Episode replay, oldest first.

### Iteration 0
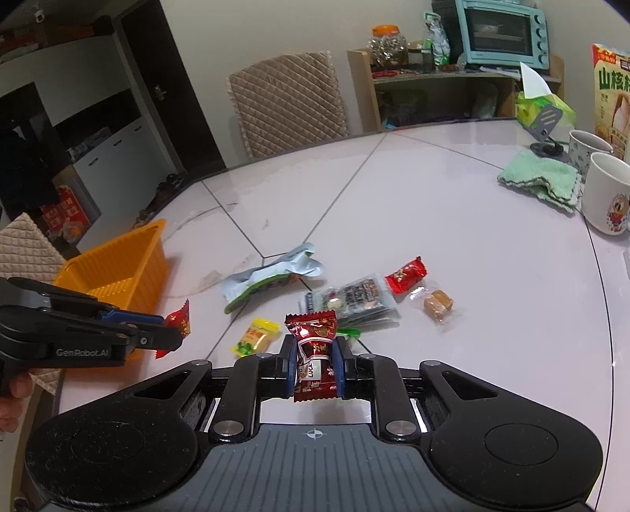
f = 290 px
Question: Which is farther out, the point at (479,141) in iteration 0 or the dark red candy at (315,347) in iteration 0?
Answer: The point at (479,141) in iteration 0.

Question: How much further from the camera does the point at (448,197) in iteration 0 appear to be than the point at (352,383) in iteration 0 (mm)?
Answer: About 273 millimeters.


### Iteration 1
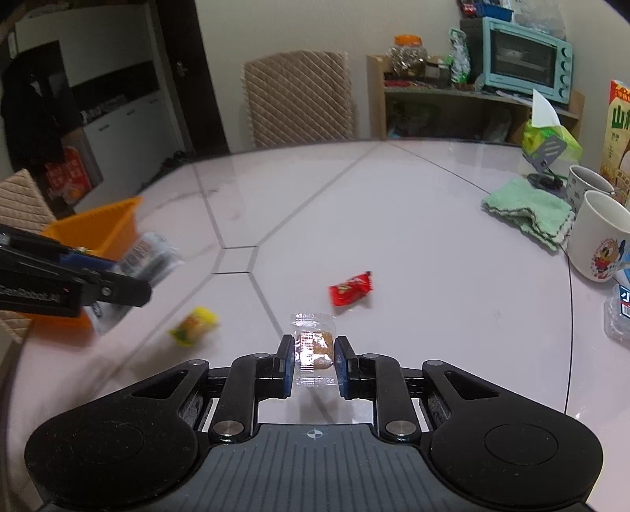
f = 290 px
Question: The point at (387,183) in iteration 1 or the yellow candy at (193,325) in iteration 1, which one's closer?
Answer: The yellow candy at (193,325) in iteration 1.

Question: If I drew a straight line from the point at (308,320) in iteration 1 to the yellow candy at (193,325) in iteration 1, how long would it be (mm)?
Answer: About 156 millimeters.


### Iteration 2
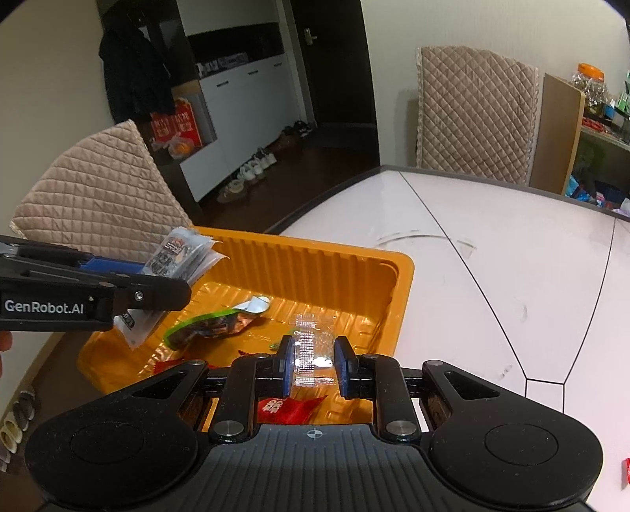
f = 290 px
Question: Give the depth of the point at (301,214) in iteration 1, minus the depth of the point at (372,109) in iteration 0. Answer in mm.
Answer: -534 millimeters.

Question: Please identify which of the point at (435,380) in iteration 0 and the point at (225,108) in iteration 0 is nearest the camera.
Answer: The point at (435,380) in iteration 0.

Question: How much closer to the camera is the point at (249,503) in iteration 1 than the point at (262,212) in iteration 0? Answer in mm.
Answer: 412 millimeters.

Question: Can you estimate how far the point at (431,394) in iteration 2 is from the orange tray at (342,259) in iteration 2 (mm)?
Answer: About 188 millimeters.

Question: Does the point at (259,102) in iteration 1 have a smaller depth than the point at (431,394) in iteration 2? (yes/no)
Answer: No.

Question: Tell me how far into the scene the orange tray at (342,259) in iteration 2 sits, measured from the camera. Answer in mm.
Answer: About 259 millimeters.

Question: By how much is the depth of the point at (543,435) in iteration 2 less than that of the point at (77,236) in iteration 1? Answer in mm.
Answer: 355 millimeters.

